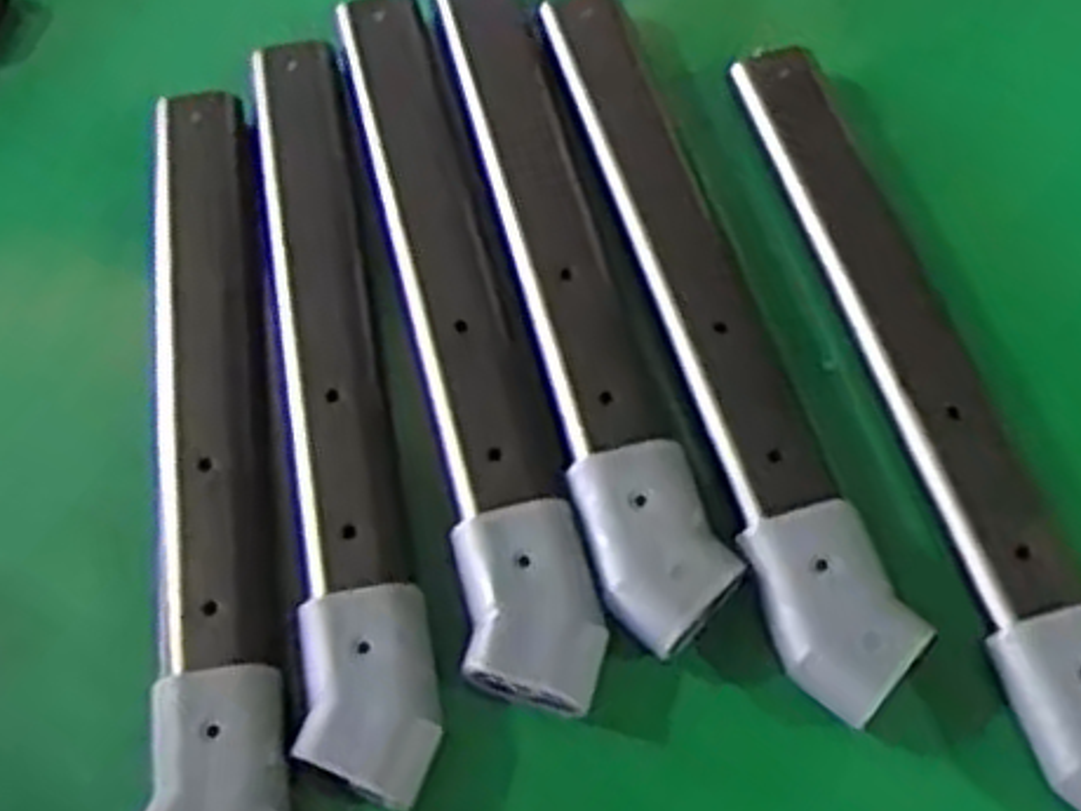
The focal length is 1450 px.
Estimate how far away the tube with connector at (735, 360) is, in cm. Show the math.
Opposite edges: (539, 8), (886, 702)
Actual size ≈ 35.3 cm
Size in pixels = √((886 - 539)² + (702 - 8)²) = 776 px
Depth = focal length · actual size / size in pixels = 1450 · 35.3 / 776 = 66.0 cm
